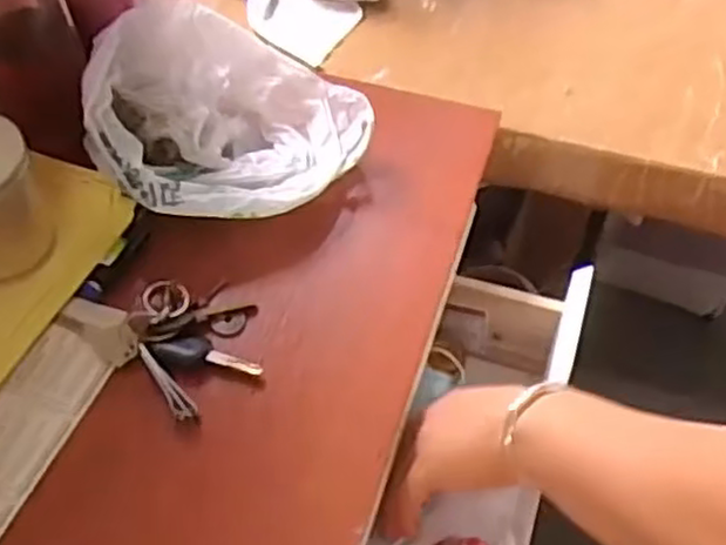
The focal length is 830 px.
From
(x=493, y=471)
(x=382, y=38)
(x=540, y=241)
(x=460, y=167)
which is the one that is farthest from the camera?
(x=540, y=241)

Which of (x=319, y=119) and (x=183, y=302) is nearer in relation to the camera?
(x=183, y=302)

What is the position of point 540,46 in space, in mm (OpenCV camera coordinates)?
(172, -219, 813)

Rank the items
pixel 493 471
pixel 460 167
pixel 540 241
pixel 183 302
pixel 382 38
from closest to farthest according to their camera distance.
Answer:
pixel 493 471 → pixel 183 302 → pixel 460 167 → pixel 382 38 → pixel 540 241

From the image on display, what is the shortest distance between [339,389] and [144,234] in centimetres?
18.0

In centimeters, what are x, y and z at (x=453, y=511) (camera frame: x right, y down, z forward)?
(6.5, 17.1, 59.3)

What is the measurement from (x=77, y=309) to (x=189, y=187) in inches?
4.30

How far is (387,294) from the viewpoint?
0.571 meters

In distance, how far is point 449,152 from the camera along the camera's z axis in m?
0.633

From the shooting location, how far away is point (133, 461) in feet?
1.592

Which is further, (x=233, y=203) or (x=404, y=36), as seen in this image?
(x=404, y=36)

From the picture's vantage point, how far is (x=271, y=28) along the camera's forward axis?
0.788 metres

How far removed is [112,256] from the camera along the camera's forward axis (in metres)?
0.565

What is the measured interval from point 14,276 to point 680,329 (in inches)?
50.99

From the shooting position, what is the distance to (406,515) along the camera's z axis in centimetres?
52.3

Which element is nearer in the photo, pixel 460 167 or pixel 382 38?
pixel 460 167

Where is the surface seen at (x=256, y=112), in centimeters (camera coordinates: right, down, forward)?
(-8.3, -12.5, 65.0)

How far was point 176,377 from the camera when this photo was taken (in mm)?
516

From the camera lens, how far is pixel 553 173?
74.2 cm

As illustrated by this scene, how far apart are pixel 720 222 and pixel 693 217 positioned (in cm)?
2.3

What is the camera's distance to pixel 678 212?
728 mm

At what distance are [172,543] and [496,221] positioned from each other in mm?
698

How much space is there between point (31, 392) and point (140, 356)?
6.9 cm
